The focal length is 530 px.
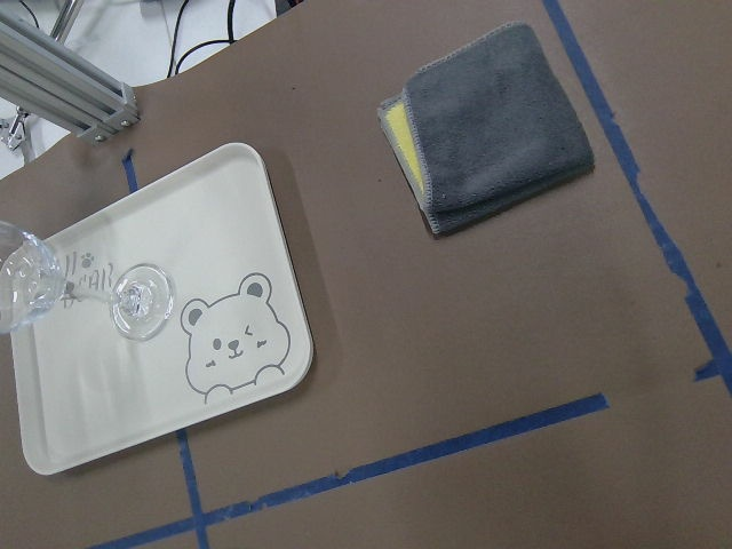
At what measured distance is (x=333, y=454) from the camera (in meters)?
0.394

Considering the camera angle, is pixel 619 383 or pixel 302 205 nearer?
pixel 619 383

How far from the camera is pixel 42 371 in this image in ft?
1.668

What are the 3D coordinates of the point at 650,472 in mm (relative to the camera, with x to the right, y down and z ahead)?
(172, 122, 321)

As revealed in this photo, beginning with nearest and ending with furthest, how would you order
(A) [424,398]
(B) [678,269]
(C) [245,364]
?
1. (B) [678,269]
2. (A) [424,398]
3. (C) [245,364]

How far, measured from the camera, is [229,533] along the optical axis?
41.2cm

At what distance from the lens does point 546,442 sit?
1.132 ft

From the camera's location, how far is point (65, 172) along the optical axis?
54.8cm

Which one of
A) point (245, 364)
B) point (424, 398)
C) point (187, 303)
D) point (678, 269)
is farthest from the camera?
point (187, 303)

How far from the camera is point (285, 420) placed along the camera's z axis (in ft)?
1.354

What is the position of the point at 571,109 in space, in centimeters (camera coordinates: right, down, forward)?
(14.1, -11.3, 36.6)

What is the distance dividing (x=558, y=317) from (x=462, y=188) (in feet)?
0.364

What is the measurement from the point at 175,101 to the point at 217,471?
0.344 metres

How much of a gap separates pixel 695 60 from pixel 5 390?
0.660m

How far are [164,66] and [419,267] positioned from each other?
1.448 ft

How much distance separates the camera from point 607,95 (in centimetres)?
37.1

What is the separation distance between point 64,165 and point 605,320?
534mm

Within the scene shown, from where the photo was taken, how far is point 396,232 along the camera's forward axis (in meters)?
0.409

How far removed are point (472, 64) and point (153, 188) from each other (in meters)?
0.304

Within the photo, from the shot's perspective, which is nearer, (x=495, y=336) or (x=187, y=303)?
(x=495, y=336)

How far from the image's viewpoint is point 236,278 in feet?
1.477

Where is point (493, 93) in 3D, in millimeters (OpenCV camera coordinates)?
(92, -131, 386)
